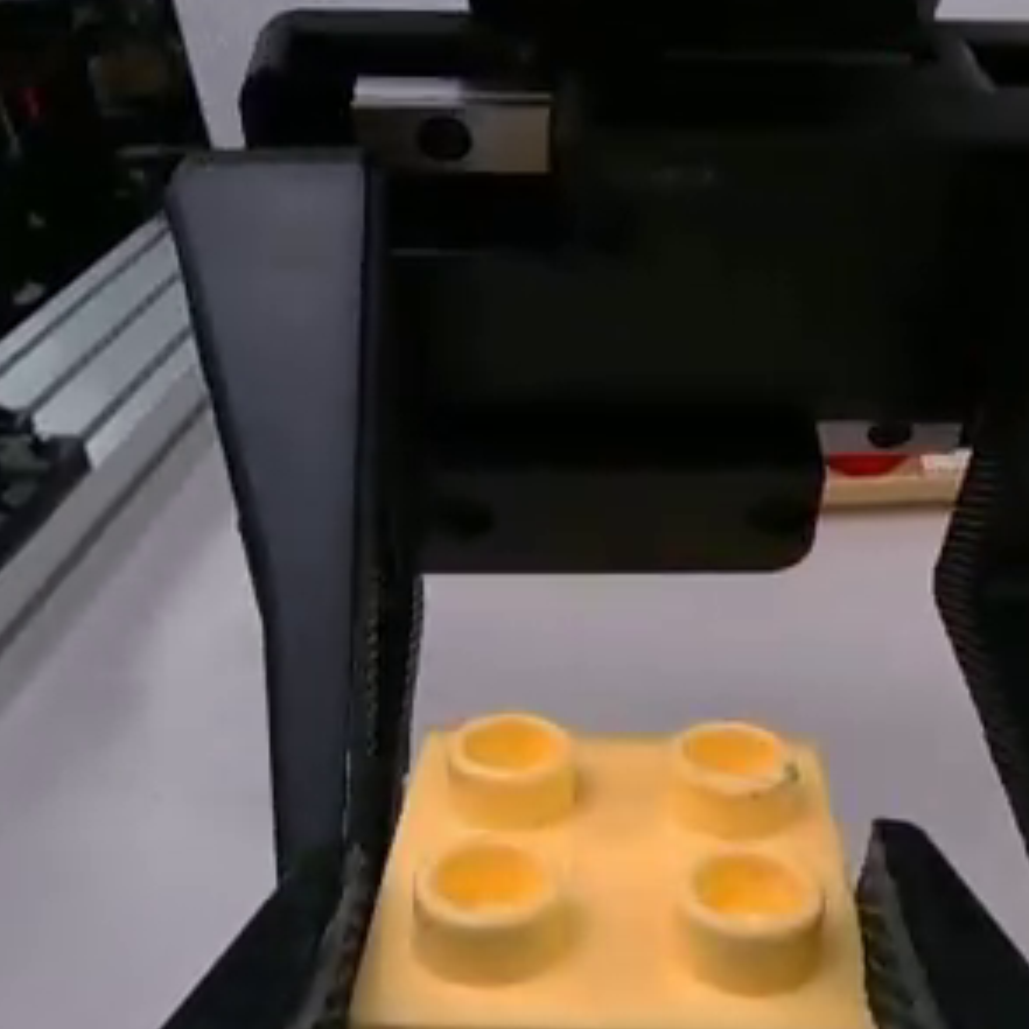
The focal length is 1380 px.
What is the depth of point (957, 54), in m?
0.154
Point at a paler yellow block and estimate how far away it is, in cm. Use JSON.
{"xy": [610, 1023], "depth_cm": 8.0}
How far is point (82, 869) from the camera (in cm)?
39.5
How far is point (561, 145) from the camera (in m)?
0.140
